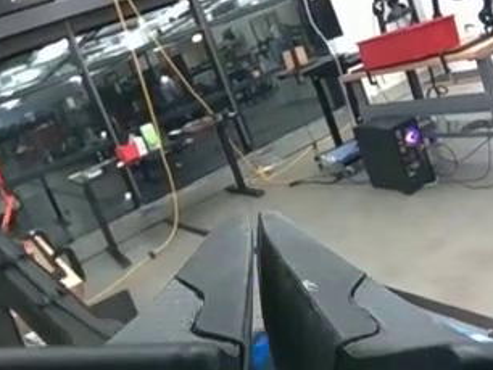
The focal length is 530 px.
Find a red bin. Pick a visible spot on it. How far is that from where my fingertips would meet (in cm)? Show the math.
Where the fingertips would meet: at (266, 230), depth: about 10.9 cm
Red bin: at (416, 42), depth: about 344.8 cm
Forward = object depth - fingertip depth = 344.8 - 10.9 = 333.9 cm
Right of the fingertips: about 130.9 cm
Down from the fingertips: about -66.4 cm
Straight-line distance = sqrt(forward^2 + right^2 + down^2) = sqrt(333.9^2 + 130.9^2 + (-66.4)^2) = 364.7 cm
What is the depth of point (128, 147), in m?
4.695
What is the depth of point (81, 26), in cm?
512.6
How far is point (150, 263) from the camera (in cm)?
423.2
